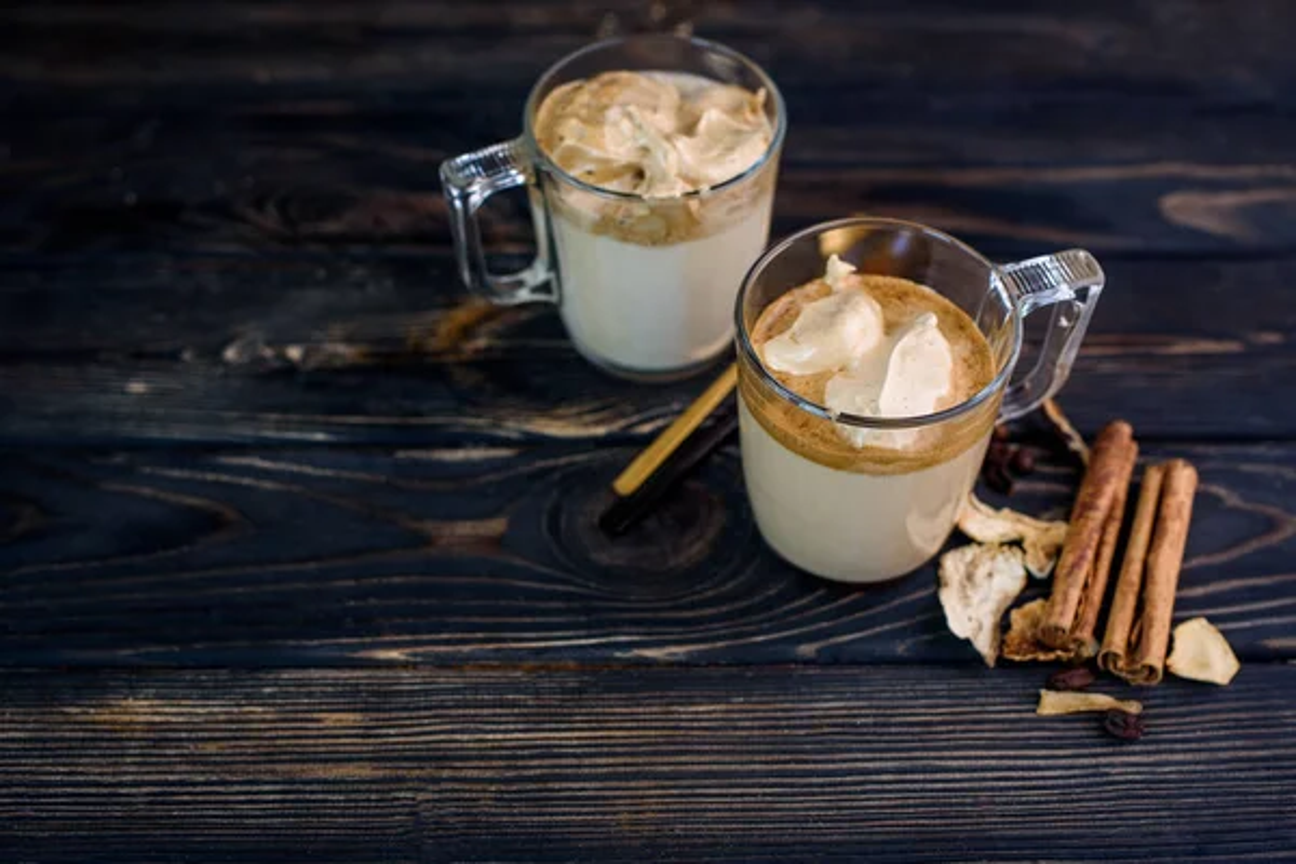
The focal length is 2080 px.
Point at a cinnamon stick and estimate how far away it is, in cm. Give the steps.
Position in the image: (1089, 543)
Edge pixels: (1063, 649), (1122, 422)
Apparent span = √((1122 - 1063)² + (649 - 422)²) = 235 px
Actual span ≈ 7.2 cm
Distance from the camera = focal length × actual span / apparent span = 2080 × 7.2 / 235 = 63.7 cm
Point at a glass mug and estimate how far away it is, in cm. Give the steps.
Position in the image: (901, 452)
Edge pixels: (776, 547), (1061, 253)
Apparent span = √((1061 - 776)² + (547 - 253)²) = 409 px
Actual span ≈ 12.0 cm
Distance from the camera = focal length × actual span / apparent span = 2080 × 12.0 / 409 = 61.0 cm
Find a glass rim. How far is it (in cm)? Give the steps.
Position in the image: (860, 417)
Edge pixels: (735, 305), (1020, 351)
Apparent span = √((1020 - 735)² + (351 - 305)²) = 289 px
Actual span ≈ 8.1 cm
Distance from the camera = focal length × actual span / apparent span = 2080 × 8.1 / 289 = 58.3 cm
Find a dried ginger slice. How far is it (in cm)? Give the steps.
Position in the image: (979, 592)
Edge pixels: (986, 545), (986, 664)
Apparent span = 664 - 545 = 119 px
Actual span ≈ 3.6 cm
Distance from the camera = focal length × actual span / apparent span = 2080 × 3.6 / 119 = 62.9 cm
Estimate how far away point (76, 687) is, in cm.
62.0
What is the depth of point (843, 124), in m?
0.800
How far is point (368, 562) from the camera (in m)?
0.651
